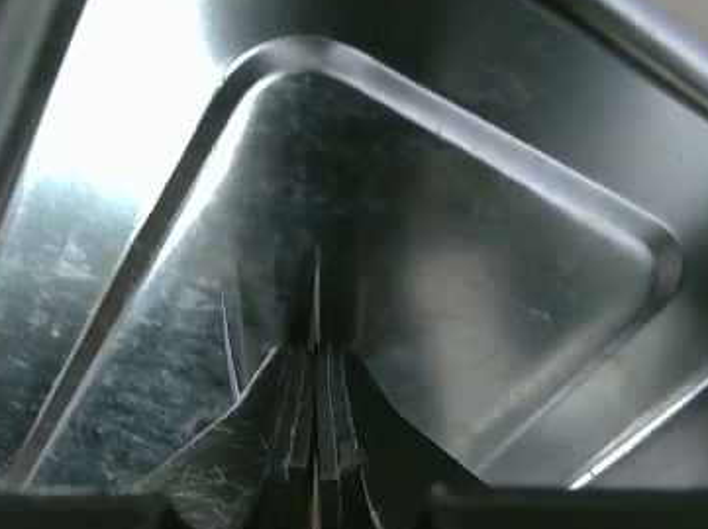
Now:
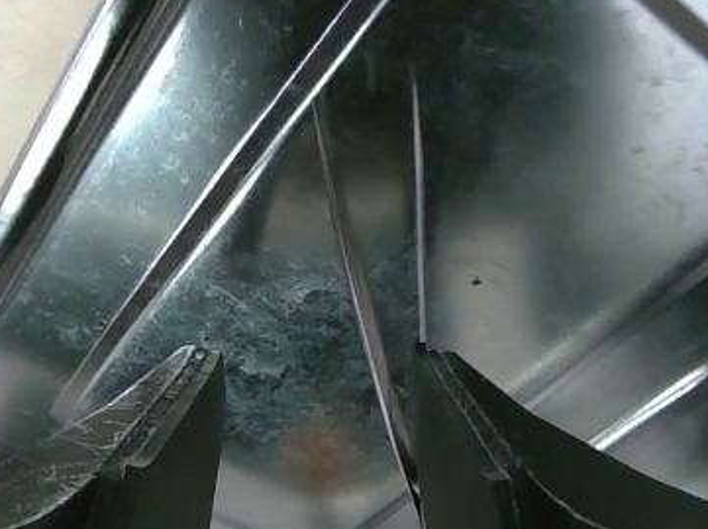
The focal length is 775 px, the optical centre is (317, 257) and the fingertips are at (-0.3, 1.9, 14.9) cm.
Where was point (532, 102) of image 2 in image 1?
[375, 239]
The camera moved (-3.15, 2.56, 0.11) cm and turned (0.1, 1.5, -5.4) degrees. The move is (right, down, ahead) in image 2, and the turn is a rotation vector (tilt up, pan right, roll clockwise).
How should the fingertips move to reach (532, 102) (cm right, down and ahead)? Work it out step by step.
Same point in image 1: (375, 239)
Lens distortion: small
With the camera's turn undone = (375, 239) rotated by (-0.1, -1.5, 5.4) degrees = (356, 245)
Shift in x = 356 − 532 = -176 px
Pixels from centre = 356 − 317 = 39 px
Depth = (focal length × move right − pixels from centre × move ahead) / shift = (775 × (-3.15) − 39 × 0.11) / (-176) = (-2441.25 − 4.29) / (-176) = -2445.54 / (-176) = 13.9 cm
Right of the camera = (x − centre x) × depth / focal length = (532 − 317) × 13.9 / 775 = 3.9 cm
Down from the camera = (y − centre y) × depth / focal length = (102 − 257) × 13.9 / 775 = -2.8 cm
Offset = (right, down, depth) − fingertips = (3.9, -2.8, 13.9) − (-0.3, 1.9, 14.9) = (4.2, -4.7, -1.0) cm
Between the fingers? no
